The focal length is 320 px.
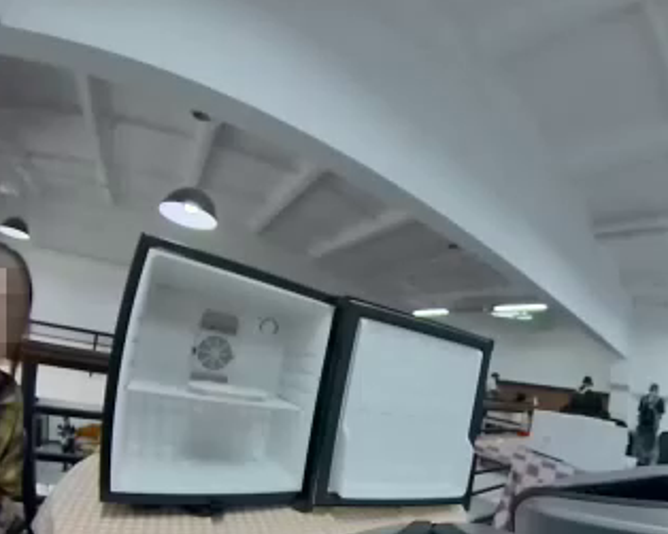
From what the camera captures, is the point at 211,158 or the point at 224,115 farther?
the point at 211,158

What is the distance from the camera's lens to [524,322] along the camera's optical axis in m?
4.891

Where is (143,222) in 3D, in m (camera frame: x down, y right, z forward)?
(-0.631, -2.335, 4.029)

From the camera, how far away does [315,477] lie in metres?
0.587

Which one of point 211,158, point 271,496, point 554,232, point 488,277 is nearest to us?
point 271,496

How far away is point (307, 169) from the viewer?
3741mm

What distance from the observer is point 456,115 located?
2.327 metres

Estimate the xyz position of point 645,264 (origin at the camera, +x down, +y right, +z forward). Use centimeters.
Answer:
(-37.4, 453.9, 351.0)

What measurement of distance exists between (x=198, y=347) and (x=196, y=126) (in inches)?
116.49

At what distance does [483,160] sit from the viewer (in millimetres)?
2431

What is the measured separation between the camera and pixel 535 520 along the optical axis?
0.251 feet

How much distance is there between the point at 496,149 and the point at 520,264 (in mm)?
1008

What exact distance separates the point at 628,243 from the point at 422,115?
11.778 ft

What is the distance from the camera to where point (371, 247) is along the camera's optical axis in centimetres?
458.8

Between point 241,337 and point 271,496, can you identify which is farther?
point 241,337

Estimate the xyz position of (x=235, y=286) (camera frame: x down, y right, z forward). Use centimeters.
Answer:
(3.4, -20.2, 68.0)

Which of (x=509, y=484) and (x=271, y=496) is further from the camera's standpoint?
(x=509, y=484)

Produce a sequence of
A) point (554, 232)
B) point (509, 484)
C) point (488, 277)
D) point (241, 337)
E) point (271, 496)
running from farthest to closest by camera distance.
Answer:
point (488, 277), point (554, 232), point (509, 484), point (241, 337), point (271, 496)

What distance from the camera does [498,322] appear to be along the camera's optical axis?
5026 millimetres

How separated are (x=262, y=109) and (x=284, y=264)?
12.776 feet

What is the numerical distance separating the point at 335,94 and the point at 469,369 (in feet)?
5.517

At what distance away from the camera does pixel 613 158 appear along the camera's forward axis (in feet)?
8.531

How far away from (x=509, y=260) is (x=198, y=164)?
3325 mm
